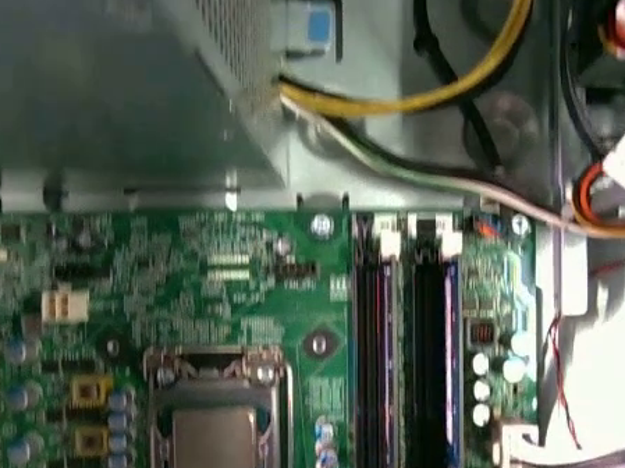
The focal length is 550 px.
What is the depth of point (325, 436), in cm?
20.2
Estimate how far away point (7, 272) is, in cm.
19.9
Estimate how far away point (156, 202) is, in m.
0.206
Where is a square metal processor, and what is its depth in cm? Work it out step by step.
Pixel: (216, 440)
Edges: (173, 454), (256, 454)
Span in the image = 256 − 173 = 83 px
Physical span ≈ 2.9 cm
Distance = focal length × physical span / span in the image = 550 × 2.9 / 83 = 19.2 cm
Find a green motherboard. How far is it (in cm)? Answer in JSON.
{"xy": [151, 382], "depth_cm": 19.8}
